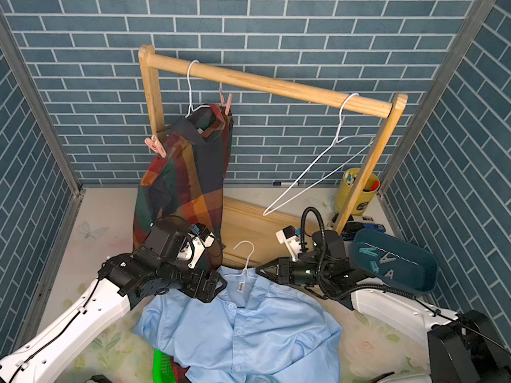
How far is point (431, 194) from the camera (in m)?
0.998
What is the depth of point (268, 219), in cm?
110.3
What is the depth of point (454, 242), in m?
0.898
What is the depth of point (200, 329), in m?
0.743
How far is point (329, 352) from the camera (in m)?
0.732
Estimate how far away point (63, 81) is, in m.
0.953
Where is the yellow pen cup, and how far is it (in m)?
(351, 178), 1.083 m
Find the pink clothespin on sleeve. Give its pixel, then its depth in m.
(154, 145), 0.664 m
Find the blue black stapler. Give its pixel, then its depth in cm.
(348, 233), 106.7 cm
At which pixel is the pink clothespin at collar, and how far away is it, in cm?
(227, 104), 88.0 cm
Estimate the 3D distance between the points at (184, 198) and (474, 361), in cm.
64.4
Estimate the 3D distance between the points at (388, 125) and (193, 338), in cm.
59.7
